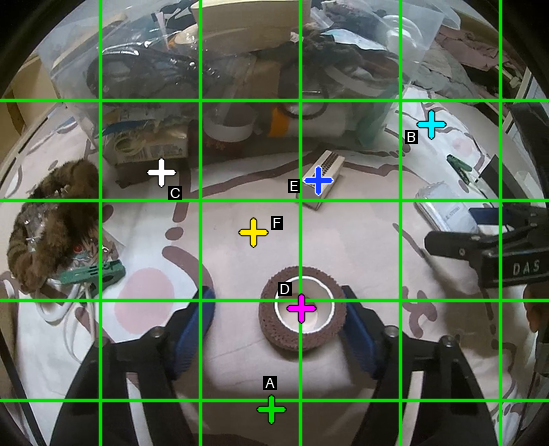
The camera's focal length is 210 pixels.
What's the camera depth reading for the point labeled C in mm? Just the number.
181
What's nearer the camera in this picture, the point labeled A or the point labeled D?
point labeled A
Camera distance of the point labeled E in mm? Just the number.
146
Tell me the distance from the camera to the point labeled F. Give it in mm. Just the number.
143
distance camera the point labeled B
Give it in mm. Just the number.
280
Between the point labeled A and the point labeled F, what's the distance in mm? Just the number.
113
